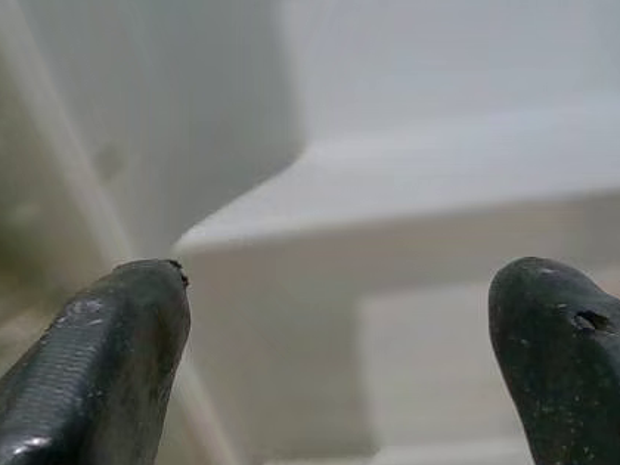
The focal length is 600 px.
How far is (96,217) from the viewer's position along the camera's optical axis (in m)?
0.278

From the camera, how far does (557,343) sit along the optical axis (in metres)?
0.078

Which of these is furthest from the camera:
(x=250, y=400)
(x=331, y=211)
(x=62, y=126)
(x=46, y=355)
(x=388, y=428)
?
(x=388, y=428)

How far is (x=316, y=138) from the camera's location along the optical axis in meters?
0.338

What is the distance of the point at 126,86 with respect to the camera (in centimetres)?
29.2

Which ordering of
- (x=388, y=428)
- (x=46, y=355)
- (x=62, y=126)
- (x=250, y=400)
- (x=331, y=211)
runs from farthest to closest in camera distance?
(x=388, y=428) → (x=250, y=400) → (x=331, y=211) → (x=62, y=126) → (x=46, y=355)

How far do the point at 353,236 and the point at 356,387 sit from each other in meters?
0.204

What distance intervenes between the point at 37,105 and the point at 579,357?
0.237 m

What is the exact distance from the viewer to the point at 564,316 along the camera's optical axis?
0.076 metres

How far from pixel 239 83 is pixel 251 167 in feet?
0.153

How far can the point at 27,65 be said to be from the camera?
0.780 feet

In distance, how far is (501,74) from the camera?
313 mm

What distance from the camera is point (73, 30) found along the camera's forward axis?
0.850 ft

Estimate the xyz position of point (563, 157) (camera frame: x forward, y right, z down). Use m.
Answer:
(0.309, 0.132, -0.039)

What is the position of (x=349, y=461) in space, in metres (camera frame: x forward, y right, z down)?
(0.500, 0.034, 0.196)

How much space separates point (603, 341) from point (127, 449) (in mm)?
59

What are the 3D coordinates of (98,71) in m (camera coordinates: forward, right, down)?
(0.273, -0.097, -0.074)

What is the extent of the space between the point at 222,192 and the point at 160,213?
3.8 cm

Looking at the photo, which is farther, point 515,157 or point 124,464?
point 515,157

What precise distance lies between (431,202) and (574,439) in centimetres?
23.6

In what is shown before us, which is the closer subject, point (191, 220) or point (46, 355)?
point (46, 355)

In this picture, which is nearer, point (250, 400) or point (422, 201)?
point (422, 201)

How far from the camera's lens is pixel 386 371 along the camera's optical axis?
1.516 feet
